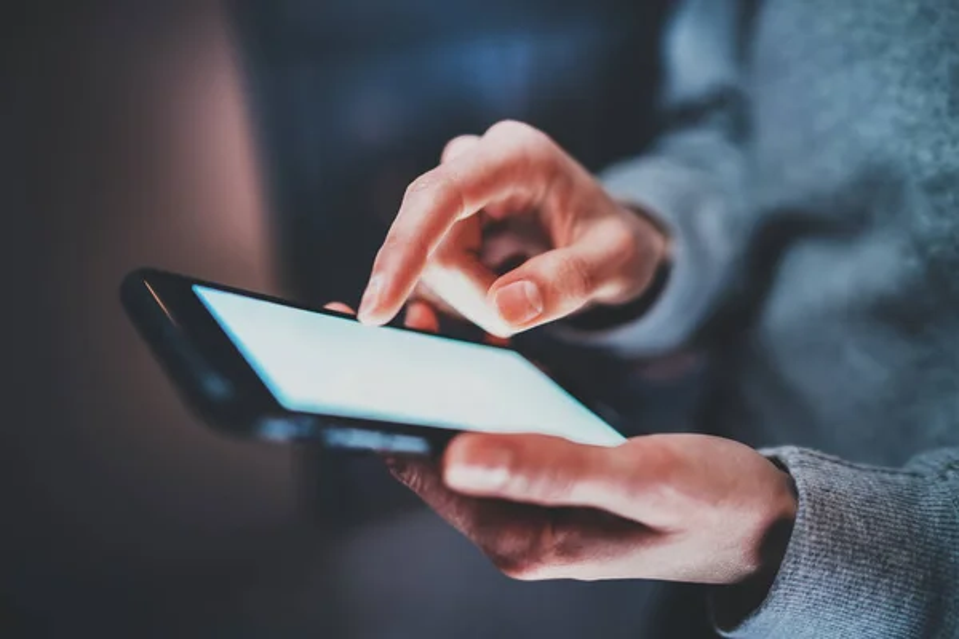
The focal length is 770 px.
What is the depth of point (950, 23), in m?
0.25
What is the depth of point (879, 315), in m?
0.28
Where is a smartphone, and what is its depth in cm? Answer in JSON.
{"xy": [342, 374], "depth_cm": 19.1}
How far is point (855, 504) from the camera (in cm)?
19.6
